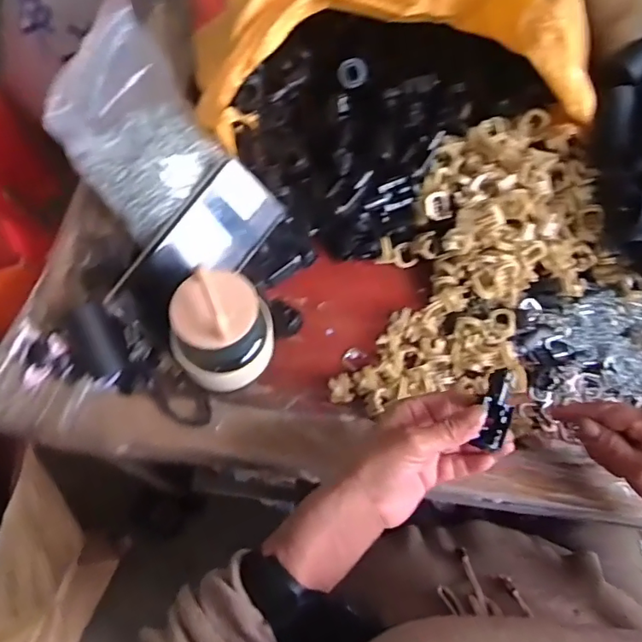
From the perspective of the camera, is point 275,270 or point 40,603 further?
point 40,603

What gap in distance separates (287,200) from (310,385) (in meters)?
0.172

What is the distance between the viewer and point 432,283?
0.502 metres

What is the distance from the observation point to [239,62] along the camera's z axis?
1.337ft

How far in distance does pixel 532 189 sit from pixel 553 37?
0.123m

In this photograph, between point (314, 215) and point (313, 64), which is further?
point (313, 64)

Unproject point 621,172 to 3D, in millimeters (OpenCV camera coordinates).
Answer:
(263, -130, 461)

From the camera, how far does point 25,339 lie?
446 millimetres

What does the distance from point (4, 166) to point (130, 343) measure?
95.5cm

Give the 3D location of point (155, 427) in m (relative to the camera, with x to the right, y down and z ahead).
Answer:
(-0.137, 0.088, 0.434)

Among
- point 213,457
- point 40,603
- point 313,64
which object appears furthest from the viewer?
point 40,603

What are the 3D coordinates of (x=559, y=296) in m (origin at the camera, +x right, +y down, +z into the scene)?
(0.223, -0.023, 0.491)

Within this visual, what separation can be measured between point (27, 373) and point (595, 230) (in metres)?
0.514

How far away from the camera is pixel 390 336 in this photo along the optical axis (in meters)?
0.478

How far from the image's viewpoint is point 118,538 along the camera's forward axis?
3.322 ft

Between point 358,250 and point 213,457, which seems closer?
point 213,457

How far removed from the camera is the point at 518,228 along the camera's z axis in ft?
1.588

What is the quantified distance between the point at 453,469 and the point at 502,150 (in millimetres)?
293

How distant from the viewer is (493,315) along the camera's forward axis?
483 mm

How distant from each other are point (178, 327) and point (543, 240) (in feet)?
1.088

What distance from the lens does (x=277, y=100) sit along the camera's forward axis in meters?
0.547

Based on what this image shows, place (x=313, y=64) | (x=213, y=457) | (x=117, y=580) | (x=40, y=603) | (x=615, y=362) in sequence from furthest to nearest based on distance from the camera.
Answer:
(x=117, y=580) → (x=40, y=603) → (x=313, y=64) → (x=615, y=362) → (x=213, y=457)

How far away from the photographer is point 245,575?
328mm
